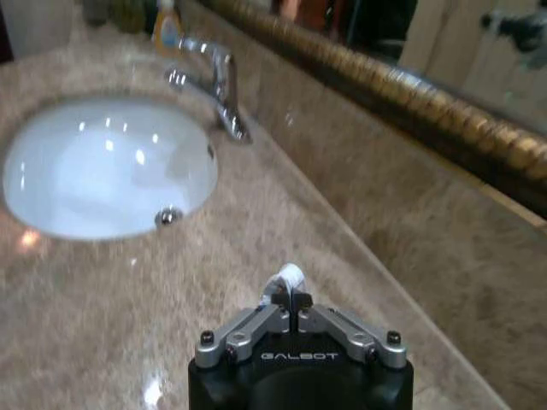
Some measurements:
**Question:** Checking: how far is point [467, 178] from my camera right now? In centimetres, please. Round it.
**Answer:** 27 cm.

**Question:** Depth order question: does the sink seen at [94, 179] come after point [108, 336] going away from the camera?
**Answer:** Yes.

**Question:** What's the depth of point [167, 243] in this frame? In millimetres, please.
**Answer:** 344 mm.

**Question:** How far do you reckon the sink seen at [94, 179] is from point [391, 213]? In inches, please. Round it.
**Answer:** 22 in.

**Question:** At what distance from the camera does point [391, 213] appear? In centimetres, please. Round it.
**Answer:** 35 cm.

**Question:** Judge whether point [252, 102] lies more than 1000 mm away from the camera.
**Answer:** No.

